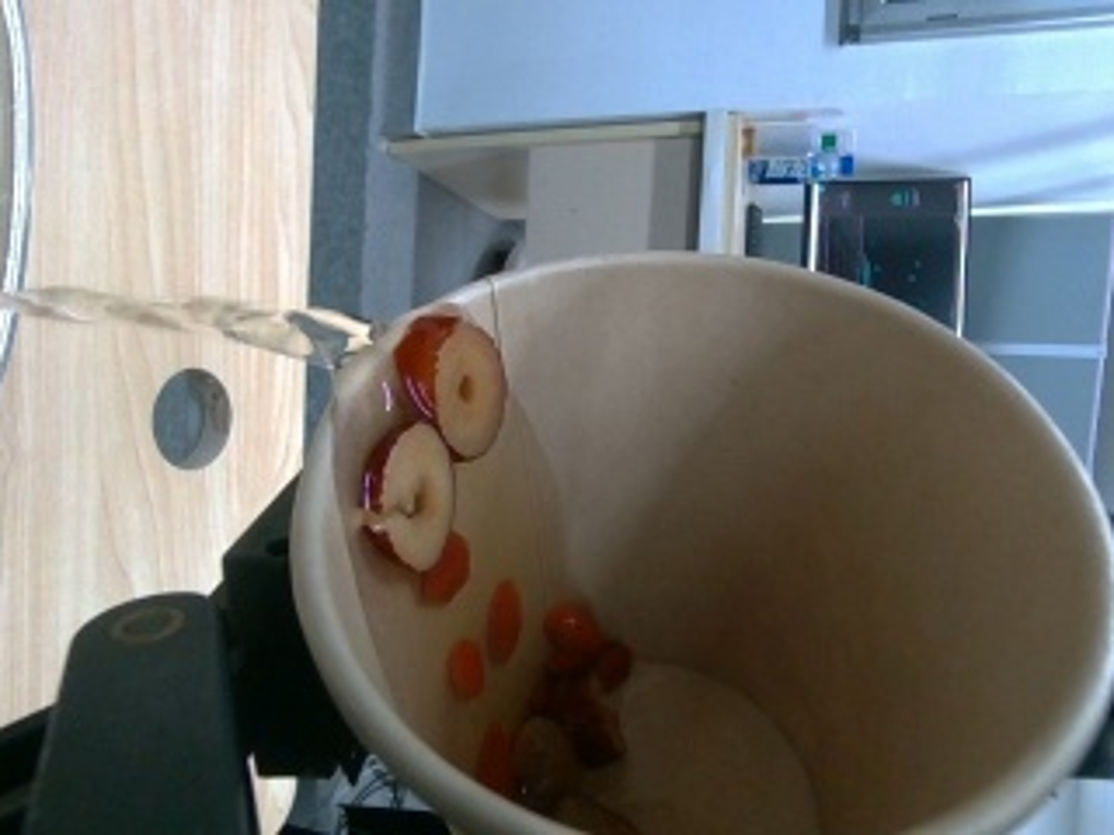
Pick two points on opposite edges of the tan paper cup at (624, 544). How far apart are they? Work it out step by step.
Real size ≈ 7.3 cm
Edges: (294, 544), (1112, 544)
Apparent size = 1112 - 294 = 818 px
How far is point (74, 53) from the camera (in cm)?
30.0
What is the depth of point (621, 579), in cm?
13.8
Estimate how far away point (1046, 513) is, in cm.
7.5
